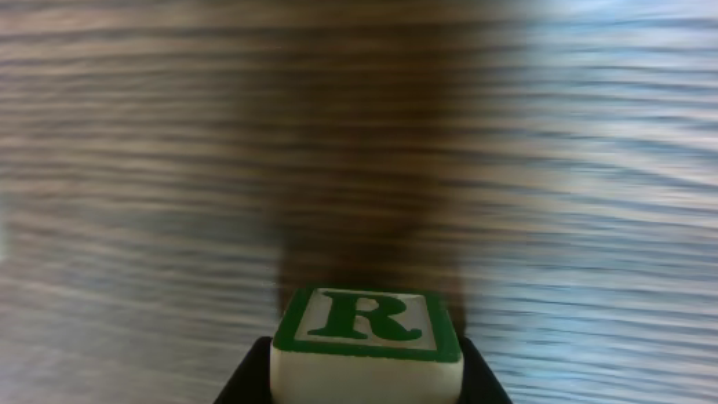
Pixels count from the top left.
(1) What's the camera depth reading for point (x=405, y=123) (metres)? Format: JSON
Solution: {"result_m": 0.083}
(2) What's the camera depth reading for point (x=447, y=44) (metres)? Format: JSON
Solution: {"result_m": 0.076}
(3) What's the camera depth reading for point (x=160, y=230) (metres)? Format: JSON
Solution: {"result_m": 0.102}
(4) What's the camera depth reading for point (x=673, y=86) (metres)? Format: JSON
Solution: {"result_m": 0.072}
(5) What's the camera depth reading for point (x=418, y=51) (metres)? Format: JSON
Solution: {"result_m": 0.078}
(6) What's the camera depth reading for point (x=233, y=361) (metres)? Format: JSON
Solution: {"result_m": 0.112}
